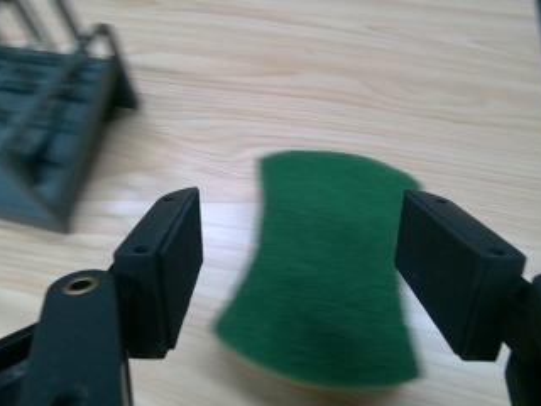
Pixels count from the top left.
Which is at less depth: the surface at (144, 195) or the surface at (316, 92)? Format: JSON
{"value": "surface at (144, 195)"}
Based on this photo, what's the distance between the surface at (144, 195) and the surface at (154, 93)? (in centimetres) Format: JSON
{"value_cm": 8.1}
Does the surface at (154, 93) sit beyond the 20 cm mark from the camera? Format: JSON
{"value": true}
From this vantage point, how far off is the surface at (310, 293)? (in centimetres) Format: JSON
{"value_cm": 14.7}
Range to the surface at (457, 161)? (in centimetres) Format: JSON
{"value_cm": 20.5}
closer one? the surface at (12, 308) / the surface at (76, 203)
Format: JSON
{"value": "surface at (12, 308)"}
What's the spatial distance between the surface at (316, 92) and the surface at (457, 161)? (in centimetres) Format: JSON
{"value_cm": 9.5}
